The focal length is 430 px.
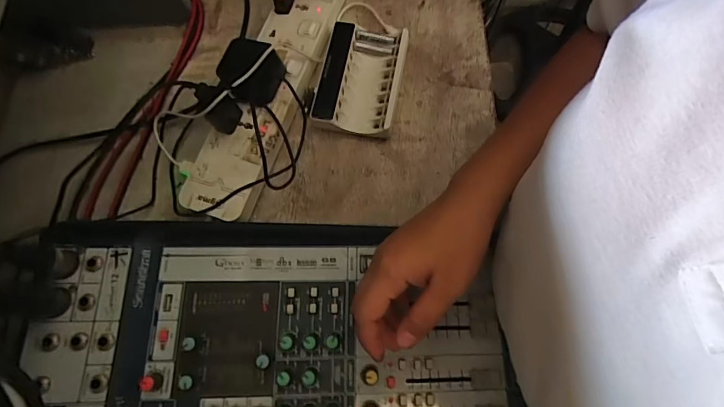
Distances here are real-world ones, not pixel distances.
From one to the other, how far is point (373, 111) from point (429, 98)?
0.207 ft

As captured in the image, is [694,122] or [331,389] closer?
[694,122]

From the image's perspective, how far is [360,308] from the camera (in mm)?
292

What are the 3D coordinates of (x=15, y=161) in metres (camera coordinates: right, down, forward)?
(-0.375, -0.047, 0.489)

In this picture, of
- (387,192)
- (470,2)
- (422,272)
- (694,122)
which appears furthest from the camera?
(470,2)

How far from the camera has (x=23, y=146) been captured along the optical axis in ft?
1.622

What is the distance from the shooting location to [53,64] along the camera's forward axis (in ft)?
1.667

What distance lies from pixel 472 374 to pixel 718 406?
0.225 metres

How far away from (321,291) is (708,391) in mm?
263

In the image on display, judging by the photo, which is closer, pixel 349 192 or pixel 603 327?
pixel 603 327

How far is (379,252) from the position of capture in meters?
0.295

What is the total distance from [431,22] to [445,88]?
0.085 metres

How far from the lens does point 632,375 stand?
0.160m

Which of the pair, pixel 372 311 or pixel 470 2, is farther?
pixel 470 2

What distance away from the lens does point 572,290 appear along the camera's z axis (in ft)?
0.632

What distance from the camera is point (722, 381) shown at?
135mm

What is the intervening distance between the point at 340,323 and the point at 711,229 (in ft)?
0.863

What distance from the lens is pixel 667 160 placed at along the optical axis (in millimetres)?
158

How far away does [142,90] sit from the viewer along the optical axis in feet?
1.647

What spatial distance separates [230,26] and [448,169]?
0.304 m

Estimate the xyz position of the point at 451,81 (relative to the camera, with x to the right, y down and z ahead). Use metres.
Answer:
(0.099, -0.135, 0.465)

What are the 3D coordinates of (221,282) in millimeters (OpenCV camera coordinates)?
(-111, 62, 358)

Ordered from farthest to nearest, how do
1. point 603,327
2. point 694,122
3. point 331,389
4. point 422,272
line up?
point 331,389
point 422,272
point 603,327
point 694,122
